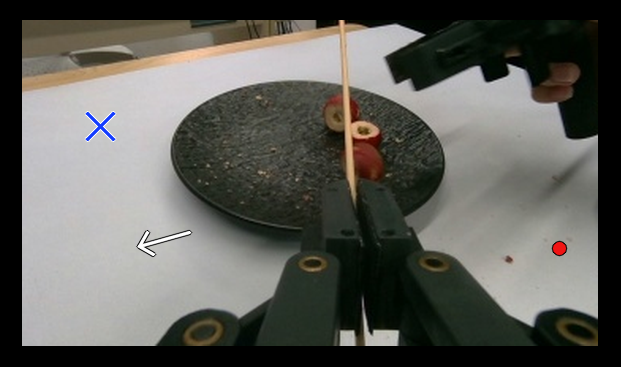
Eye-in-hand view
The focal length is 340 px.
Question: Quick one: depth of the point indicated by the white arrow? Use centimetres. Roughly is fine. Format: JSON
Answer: {"result_cm": 21}

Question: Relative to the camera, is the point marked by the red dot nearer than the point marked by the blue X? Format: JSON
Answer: {"result": true}

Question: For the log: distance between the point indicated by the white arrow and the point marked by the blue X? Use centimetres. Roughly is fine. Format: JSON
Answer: {"result_cm": 16}

